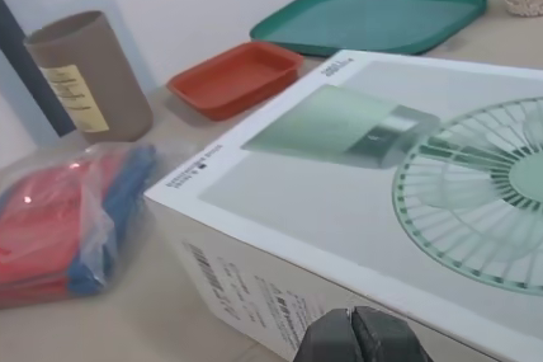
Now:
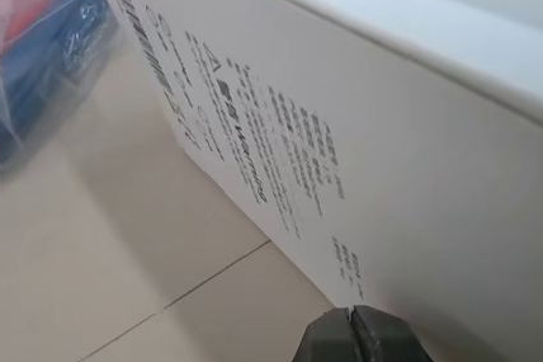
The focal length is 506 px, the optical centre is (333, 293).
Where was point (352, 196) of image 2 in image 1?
hidden
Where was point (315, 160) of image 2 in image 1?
hidden
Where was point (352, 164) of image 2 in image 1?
hidden
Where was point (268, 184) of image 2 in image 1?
hidden
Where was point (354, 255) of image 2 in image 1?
out of view
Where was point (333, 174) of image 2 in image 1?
hidden
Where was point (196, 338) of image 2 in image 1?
out of view
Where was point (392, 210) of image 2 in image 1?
hidden
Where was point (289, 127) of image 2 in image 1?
hidden
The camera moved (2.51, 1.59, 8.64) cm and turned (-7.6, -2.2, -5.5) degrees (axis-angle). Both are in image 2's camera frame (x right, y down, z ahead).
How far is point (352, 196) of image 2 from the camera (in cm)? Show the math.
In image 1: hidden, so can't triangulate
Depth by eye: about 9.2 cm
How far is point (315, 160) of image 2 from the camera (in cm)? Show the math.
In image 1: hidden, so can't triangulate
Depth by eye: about 9.8 cm
